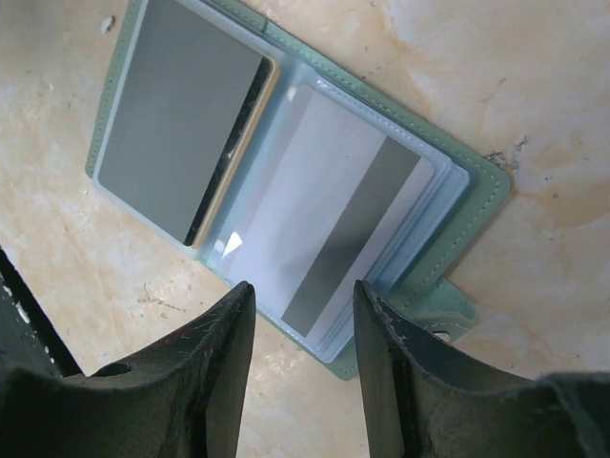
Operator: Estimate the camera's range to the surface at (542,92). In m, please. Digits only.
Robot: 0.119
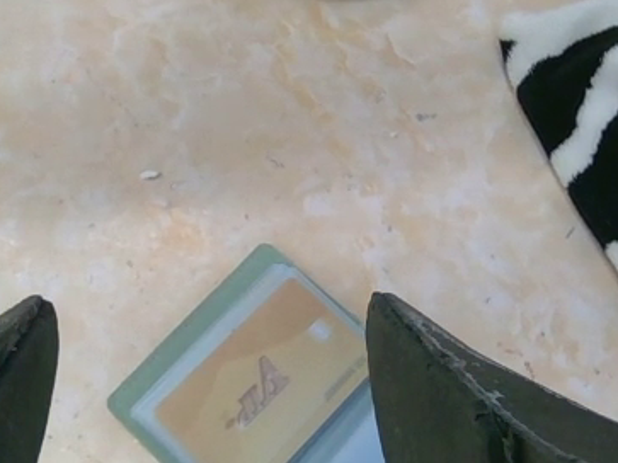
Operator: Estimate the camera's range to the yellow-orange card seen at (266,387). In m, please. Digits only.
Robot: 0.314
